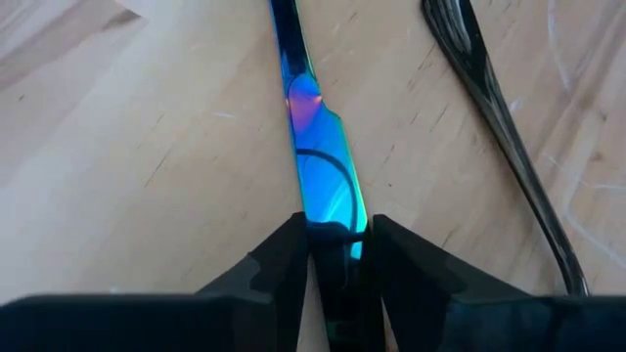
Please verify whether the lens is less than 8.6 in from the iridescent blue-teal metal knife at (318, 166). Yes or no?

yes

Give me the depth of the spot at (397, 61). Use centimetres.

It's roughly 10.2 cm from the lens.

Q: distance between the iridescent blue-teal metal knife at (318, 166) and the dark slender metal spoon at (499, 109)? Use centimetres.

Estimated: 5.8 cm.

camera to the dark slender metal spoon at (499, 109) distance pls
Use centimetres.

Around 9.6 cm.

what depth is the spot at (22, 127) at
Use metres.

The depth is 0.099 m.

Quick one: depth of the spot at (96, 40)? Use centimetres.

Looks like 10.5 cm.

